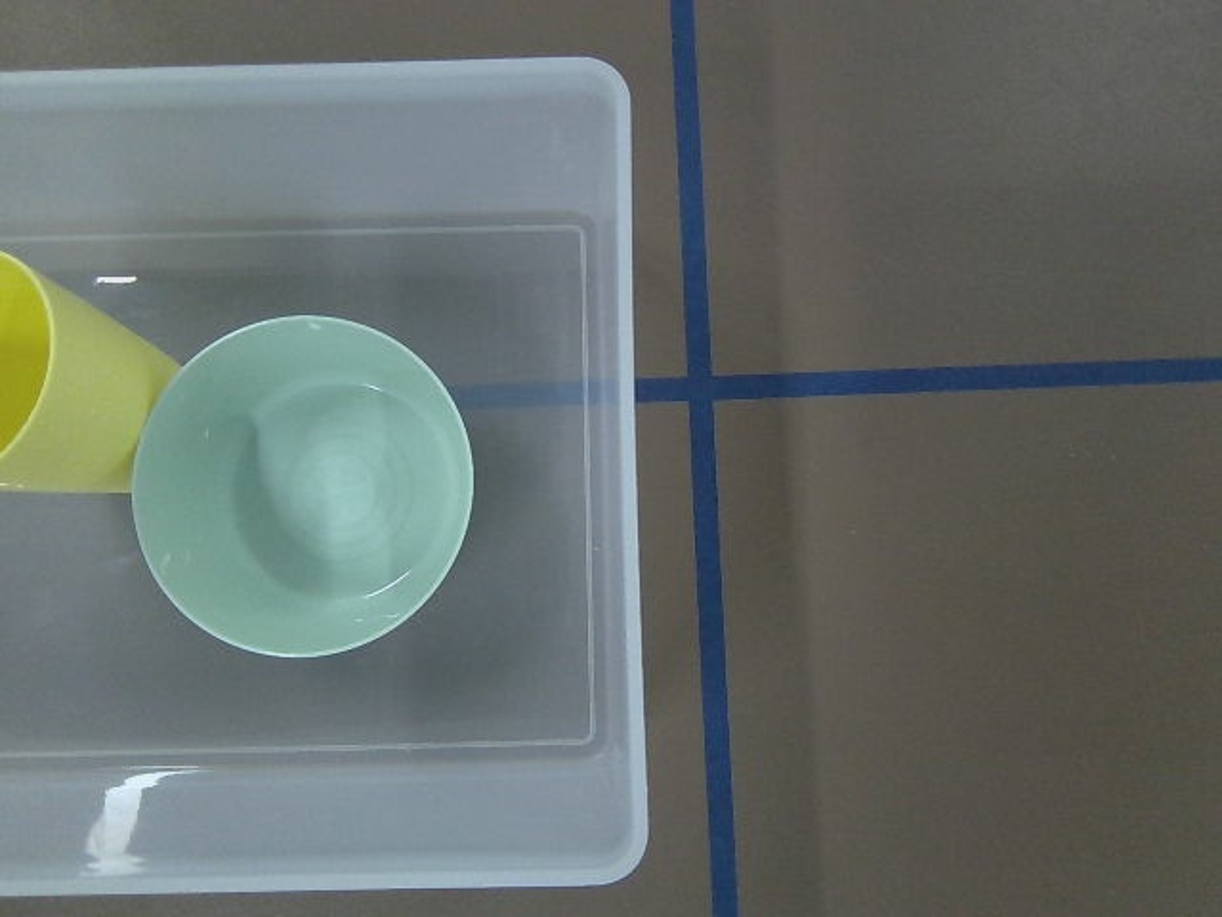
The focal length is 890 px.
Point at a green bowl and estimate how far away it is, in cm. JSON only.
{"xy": [302, 488], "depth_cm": 35.7}
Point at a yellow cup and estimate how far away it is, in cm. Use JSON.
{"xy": [58, 392], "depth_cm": 26.4}
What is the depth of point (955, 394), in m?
0.361
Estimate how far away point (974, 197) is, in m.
0.368
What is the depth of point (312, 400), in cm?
36.0
